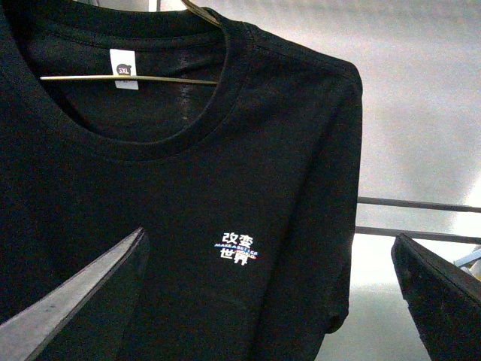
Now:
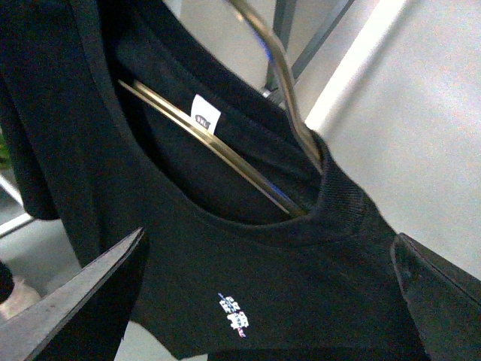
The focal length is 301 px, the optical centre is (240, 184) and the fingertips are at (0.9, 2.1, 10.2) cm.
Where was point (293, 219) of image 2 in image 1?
[217, 83]
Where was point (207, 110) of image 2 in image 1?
[124, 56]
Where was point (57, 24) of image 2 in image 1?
out of view
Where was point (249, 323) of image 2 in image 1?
[254, 240]
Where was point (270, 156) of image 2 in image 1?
[187, 60]
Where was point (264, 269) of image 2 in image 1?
[231, 158]
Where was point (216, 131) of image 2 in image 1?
[137, 71]
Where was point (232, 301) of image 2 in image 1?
[229, 236]
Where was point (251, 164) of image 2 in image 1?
[175, 77]
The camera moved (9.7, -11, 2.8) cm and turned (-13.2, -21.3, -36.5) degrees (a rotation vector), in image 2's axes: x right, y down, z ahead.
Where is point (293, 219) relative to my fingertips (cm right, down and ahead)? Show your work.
In image 1: (217, 83)
Lens distortion: small
Without the rotation = (217, 83) rotated by (13.2, 21.3, 36.5) degrees = (434, 36)
Parallax in y = 36 − 219 = -183 px
Pixels from centre = 36 − 184 = -148 px
Depth = (focal length × move down − pixels from centre × move ahead) ÷ parallax = (301 × (-11) − (-148) × 2.8) ÷ (-183) = (-3311 − (-414.4)) ÷ (-183) = -2896.6 ÷ (-183) = 15.8 cm
Right of the camera = (x − centre x) × depth ÷ focal length = (293 − 240) × 15.8 ÷ 301 = 2.8 cm
Down from the camera = (y − centre y) × depth ÷ focal length = (219 − 184) × 15.8 ÷ 301 = 1.8 cm
From the fingertips = (right, down, depth) − fingertips = (2.8, 1.8, 15.8) − (0.9, 2.1, 10.2) = (1.9, -0.3, 5.6) cm
Between the fingers? no
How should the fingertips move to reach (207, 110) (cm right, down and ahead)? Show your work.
In image 1: (124, 56)
Lens distortion: small
Without the rotation = (124, 56) rotated by (13.2, 21.3, 36.5) degrees = (359, -45)
Parallax in y = -45 − 110 = -155 px
Pixels from centre = -45 − 184 = -229 px
Depth = (focal length × move down − pixels from centre × move ahead) ÷ parallax = (301 × (-11) − (-229) × 2.8) ÷ (-155) = (-3311 − (-641.2)) ÷ (-155) = -2669.8 ÷ (-155) = 17.2 cm
Right of the camera = (x − centre x) × depth ÷ focal length = (207 − 240) × 17.2 ÷ 301 = -1.9 cm
Down from the camera = (y − centre y) × depth ÷ focal length = (110 − 184) × 17.2 ÷ 301 = -4.2 cm
From the fingertips = (right, down, depth) − fingertips = (-1.9, -4.2, 17.2) − (0.9, 2.1, 10.2) = (-2.8, -6.3, 7.0) cm
Between the fingers? no
